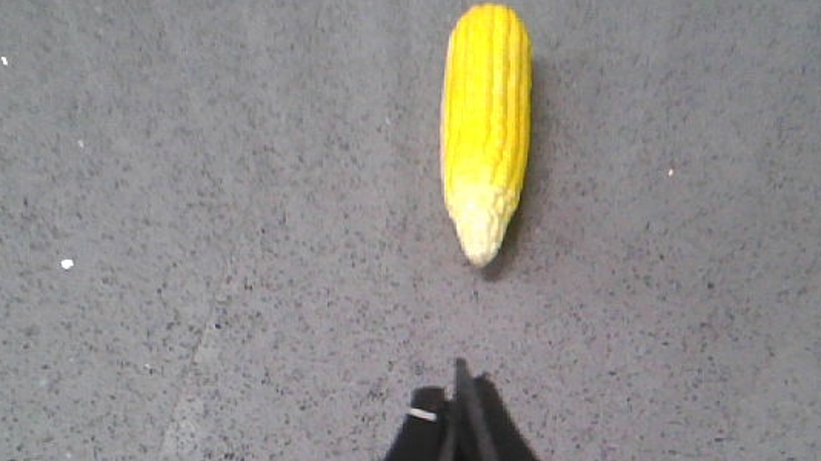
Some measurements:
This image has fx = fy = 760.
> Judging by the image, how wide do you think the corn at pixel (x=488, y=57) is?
1.8 in, roughly.
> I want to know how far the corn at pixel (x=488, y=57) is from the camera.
The depth is 16.3 in.
